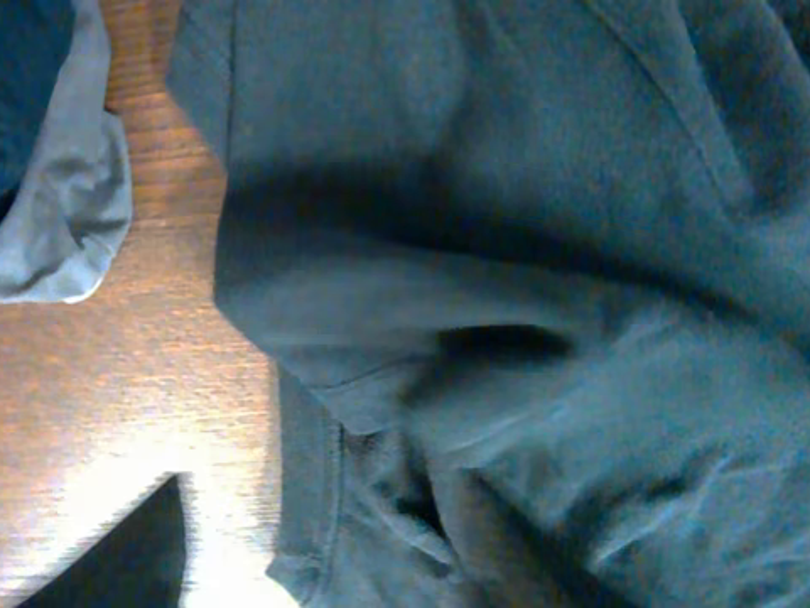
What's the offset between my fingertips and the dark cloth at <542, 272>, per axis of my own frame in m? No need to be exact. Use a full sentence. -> To land the fingertips on the dark cloth at <542, 272>, translate the gripper 0.07 m right, 0.00 m up and 0.09 m forward.
